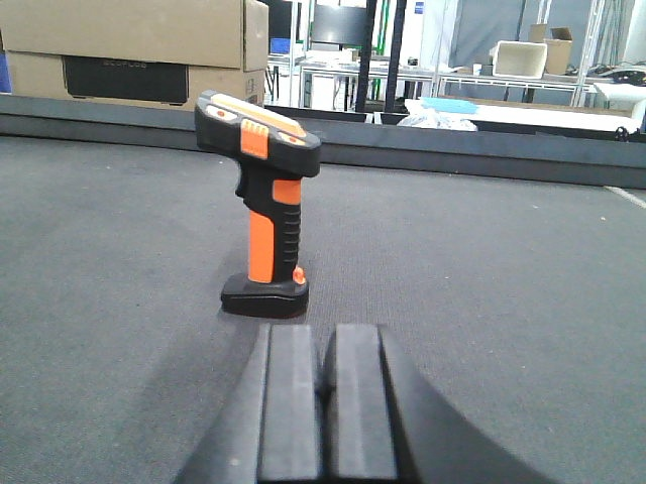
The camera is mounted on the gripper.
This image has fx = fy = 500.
**Question:** What depth does the camera see the spot at pixel (508,381) at (mm)? Roughly is fine.
**Answer:** It's roughly 367mm from the lens.

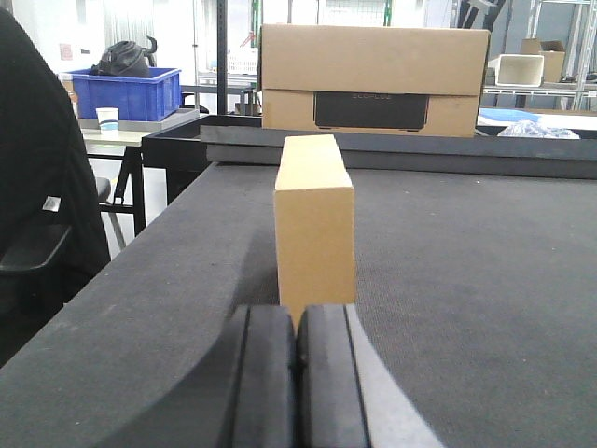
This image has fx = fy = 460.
**Question:** What depth does the camera see the spot at pixel (368,222) at (mm)? Roughly is fine.
**Answer:** It's roughly 675mm from the lens.

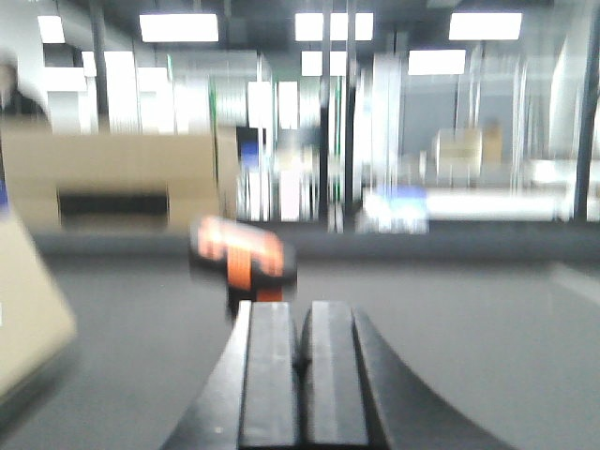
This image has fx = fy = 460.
**Question:** What depth does the camera see the spot at pixel (172,159) at (mm)? Roughly is fine.
**Answer:** It's roughly 988mm from the lens.

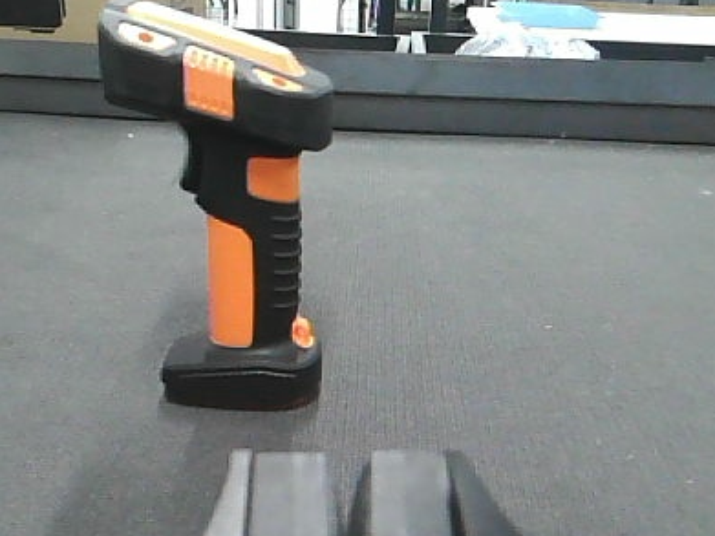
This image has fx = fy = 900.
**Question:** What depth does the camera see the spot at pixel (348,493) at (mm)? Roughly is fine.
**Answer:** It's roughly 374mm from the lens.

